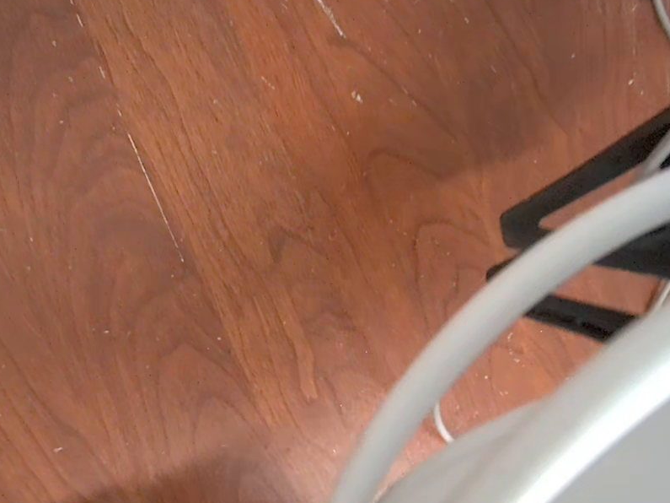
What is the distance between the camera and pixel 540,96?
Its depth is about 322 millimeters.
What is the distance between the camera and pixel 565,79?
Its depth is about 328 millimeters.
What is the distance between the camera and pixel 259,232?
Its depth is about 260 millimeters.
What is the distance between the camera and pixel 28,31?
Its depth is about 230 millimeters.
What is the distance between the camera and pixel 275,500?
Its depth is about 255 millimeters.
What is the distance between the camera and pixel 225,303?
Its depth is about 252 millimeters.
